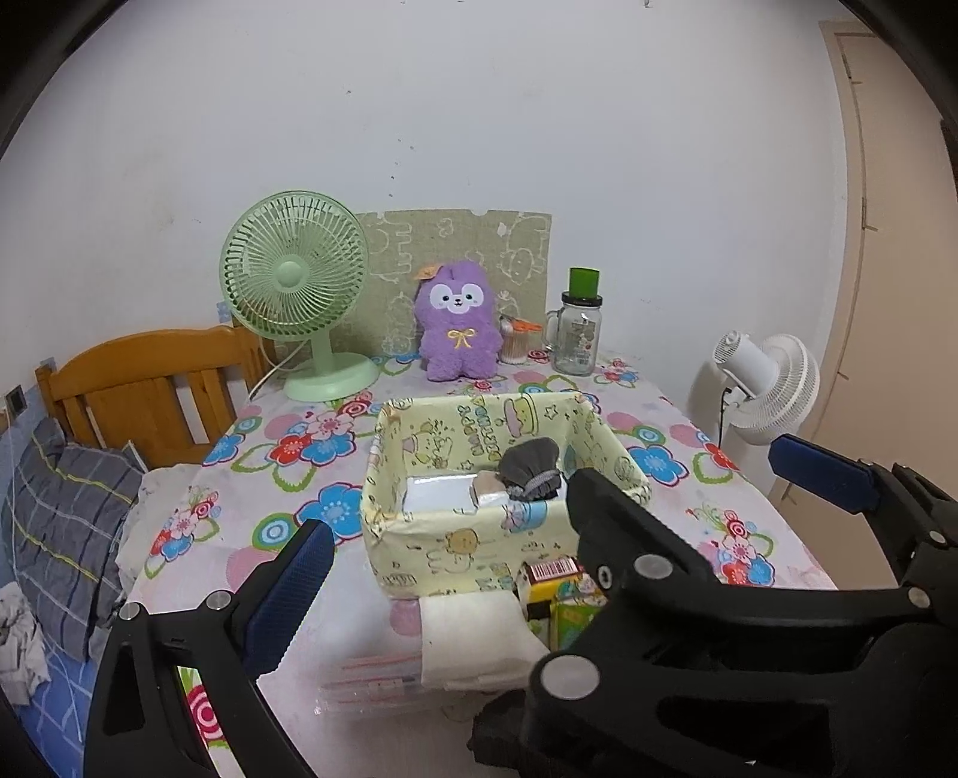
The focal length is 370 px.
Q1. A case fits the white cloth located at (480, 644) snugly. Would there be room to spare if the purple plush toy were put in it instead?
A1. no

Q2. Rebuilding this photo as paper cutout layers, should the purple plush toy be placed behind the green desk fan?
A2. yes

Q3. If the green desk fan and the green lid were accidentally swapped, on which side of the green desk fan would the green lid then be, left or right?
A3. left

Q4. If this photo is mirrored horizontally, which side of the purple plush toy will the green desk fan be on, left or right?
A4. right

